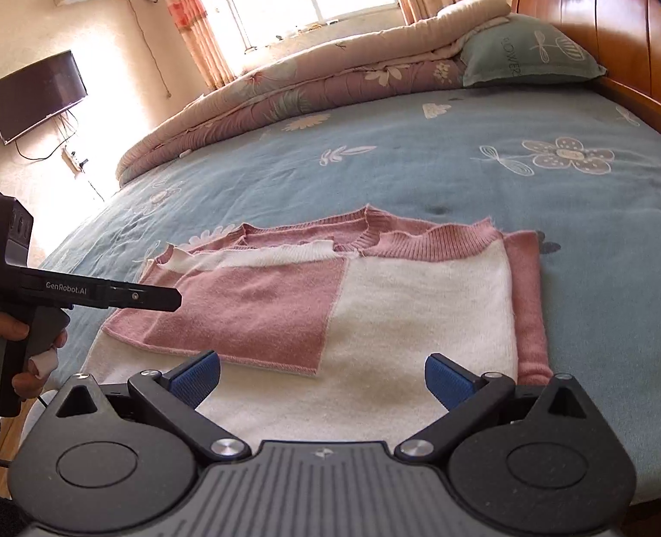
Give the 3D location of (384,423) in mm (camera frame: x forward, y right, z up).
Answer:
(183, 34, -97)

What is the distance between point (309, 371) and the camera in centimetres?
22.4

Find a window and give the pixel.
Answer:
(317, 1)

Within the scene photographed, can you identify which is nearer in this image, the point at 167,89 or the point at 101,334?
the point at 101,334

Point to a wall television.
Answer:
(37,94)

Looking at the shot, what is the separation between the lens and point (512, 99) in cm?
61.9

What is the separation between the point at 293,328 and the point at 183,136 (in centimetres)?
127.0

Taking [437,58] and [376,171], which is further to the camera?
[437,58]

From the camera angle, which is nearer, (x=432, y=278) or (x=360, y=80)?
(x=432, y=278)

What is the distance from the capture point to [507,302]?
20.4 centimetres

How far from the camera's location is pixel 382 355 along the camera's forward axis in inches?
8.40

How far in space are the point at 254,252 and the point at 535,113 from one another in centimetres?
63.0

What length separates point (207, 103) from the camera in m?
1.087

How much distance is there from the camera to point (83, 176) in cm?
158.0

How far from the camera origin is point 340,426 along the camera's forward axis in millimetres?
188

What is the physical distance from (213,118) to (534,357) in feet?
4.273

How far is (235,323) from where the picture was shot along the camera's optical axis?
27.5 cm

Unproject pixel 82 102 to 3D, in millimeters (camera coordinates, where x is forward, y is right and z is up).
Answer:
(1487, -1690, 1171)

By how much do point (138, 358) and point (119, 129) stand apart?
7.696 feet
